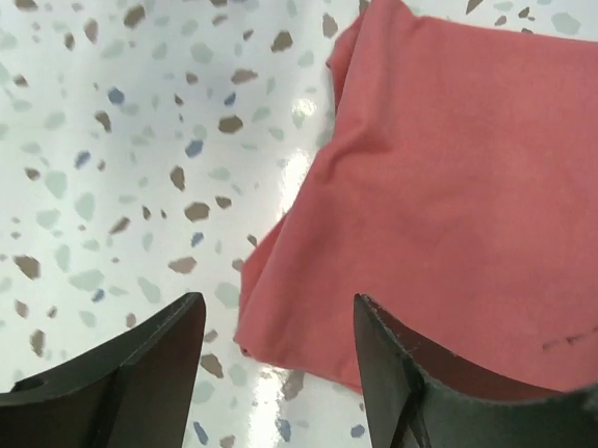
the spot at 132,50 camera depth (centimetres)	33.2
depth of the spot at 125,100 (centimetres)	32.4
farther target (the spot at 367,67, the spot at 91,0)	spot at 91,0
the spot at 23,159 camera range (centimetres)	32.4
farther target (the spot at 318,180, the spot at 21,440)	spot at 318,180
est. distance the spot at 367,67 to the spot at 318,180 (centimetres)	8.3
